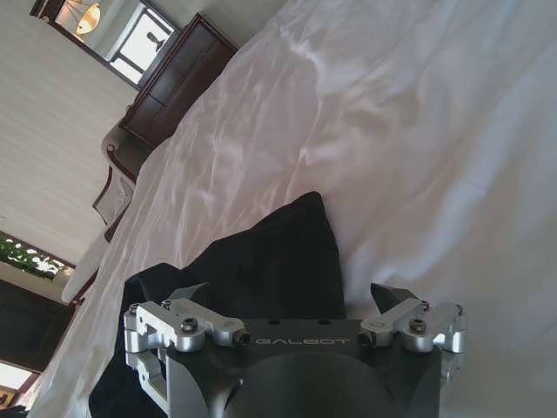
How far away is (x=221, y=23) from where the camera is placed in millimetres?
3044

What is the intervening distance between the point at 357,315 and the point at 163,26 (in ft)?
11.082

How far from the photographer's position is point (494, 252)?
18.5 cm

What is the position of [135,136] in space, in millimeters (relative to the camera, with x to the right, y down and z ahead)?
(-1232, -673, 3012)

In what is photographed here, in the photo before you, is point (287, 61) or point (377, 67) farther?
point (287, 61)

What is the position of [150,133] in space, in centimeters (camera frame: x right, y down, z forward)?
(-109.1, -69.5, 300.7)

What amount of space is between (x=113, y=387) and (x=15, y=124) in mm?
3899

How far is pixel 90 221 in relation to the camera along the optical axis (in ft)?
12.767

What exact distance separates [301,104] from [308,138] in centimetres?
9.8

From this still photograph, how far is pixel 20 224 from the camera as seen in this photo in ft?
12.435

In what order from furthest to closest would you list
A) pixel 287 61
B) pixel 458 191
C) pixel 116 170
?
pixel 116 170 > pixel 287 61 > pixel 458 191

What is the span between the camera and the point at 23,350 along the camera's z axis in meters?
3.935

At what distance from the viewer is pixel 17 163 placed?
344.6cm

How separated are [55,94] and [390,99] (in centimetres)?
370.2

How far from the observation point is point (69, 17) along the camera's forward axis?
2839 mm

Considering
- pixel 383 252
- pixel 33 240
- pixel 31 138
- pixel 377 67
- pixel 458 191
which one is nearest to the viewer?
pixel 458 191

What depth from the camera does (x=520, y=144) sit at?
0.204m

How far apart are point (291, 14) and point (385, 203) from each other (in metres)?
1.002

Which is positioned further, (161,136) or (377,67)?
(161,136)

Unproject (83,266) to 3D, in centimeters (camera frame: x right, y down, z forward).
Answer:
(-198.4, 56.8, 351.9)

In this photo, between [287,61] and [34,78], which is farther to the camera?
[34,78]

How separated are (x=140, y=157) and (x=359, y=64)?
3.033m

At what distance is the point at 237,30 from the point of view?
3.084 m
